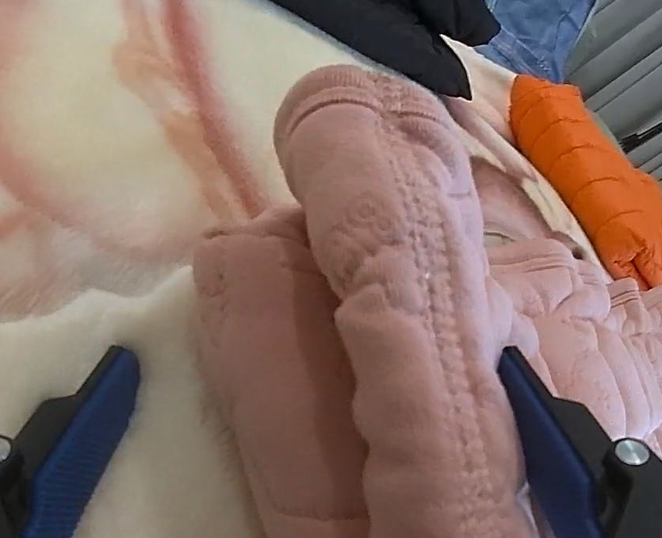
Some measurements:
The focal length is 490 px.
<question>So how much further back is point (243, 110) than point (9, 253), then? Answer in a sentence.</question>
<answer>Behind point (9, 253), at a greater camera distance, sits point (243, 110), by 90 millimeters.</answer>
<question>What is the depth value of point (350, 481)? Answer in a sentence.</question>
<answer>The camera is separated from point (350, 481) by 94 millimeters.</answer>
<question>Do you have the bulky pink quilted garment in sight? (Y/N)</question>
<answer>Y</answer>
